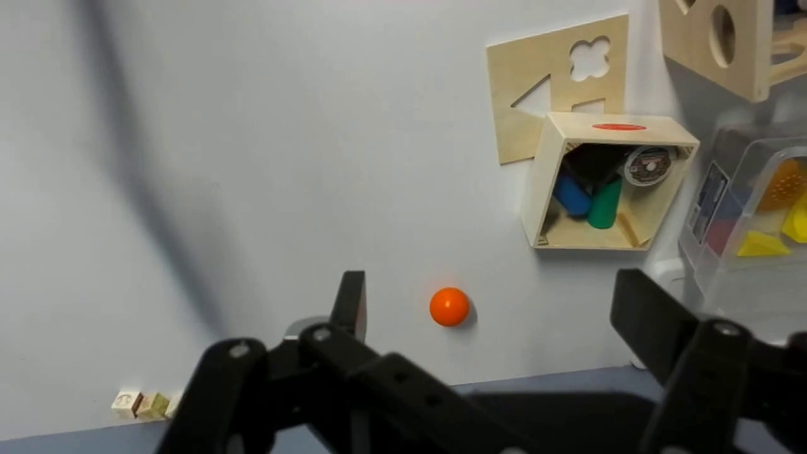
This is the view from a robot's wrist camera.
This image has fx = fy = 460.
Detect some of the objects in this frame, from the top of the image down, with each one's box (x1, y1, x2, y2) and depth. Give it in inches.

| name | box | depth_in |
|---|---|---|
| wooden box | [658, 0, 807, 102] | 12.9 |
| wooden shape sorter box | [487, 15, 629, 164] | 17.5 |
| wooden box | [521, 112, 699, 250] | 20.0 |
| clear plastic container | [679, 122, 807, 344] | 23.3 |
| round tape roll | [622, 146, 676, 187] | 17.8 |
| blue block | [553, 173, 592, 216] | 19.7 |
| green block | [587, 178, 622, 229] | 20.1 |
| yellow block | [737, 230, 791, 257] | 22.0 |
| orange textured ball | [430, 288, 470, 327] | 22.8 |
| small wooden cube | [111, 390, 143, 419] | 28.9 |
| small wooden cube | [136, 393, 170, 422] | 29.2 |

